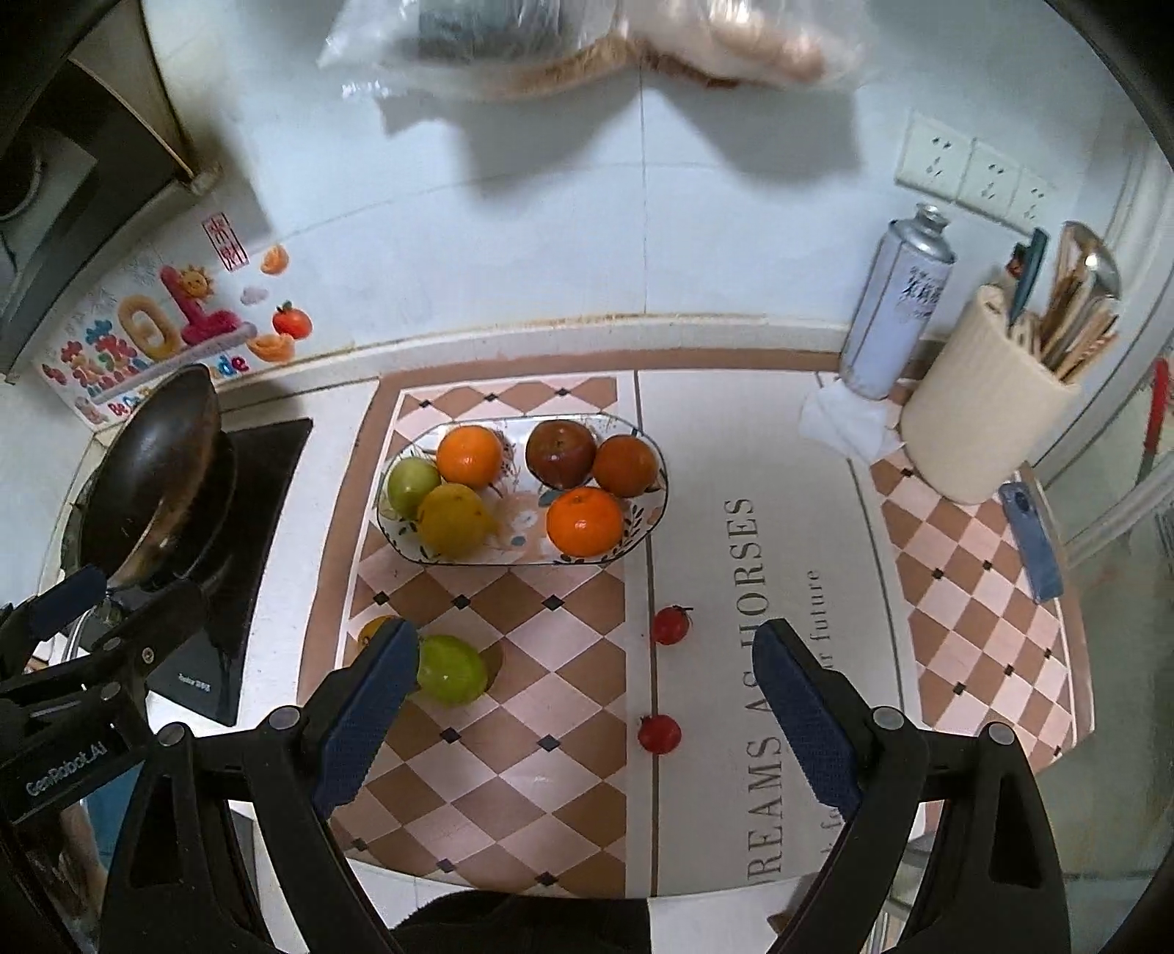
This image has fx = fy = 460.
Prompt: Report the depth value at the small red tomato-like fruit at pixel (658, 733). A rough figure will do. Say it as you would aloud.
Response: three hundred one millimetres

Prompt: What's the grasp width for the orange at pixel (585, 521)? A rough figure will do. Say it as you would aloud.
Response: sixty-two millimetres

